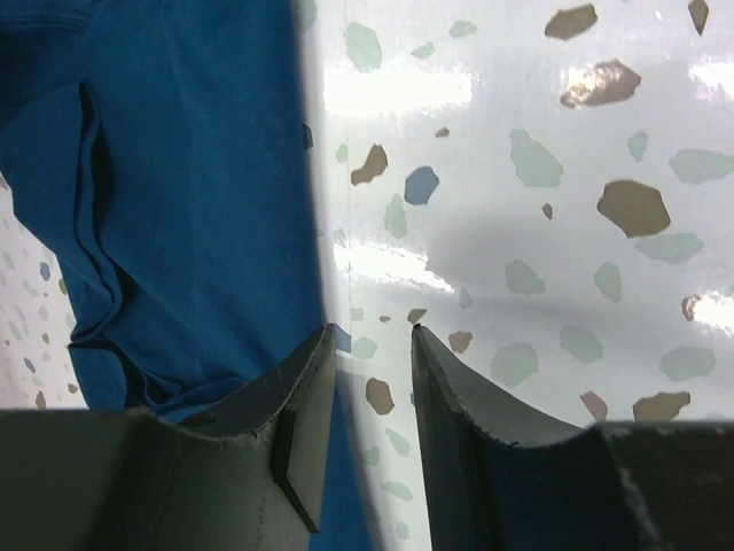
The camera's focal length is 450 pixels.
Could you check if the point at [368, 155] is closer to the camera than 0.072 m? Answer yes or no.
No

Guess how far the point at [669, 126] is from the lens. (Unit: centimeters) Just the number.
12.8

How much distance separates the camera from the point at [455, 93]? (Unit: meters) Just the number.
0.153

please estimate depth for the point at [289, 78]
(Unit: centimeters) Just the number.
17.4

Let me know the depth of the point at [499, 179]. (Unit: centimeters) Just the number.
15.5

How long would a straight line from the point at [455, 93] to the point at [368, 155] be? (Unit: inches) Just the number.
1.6

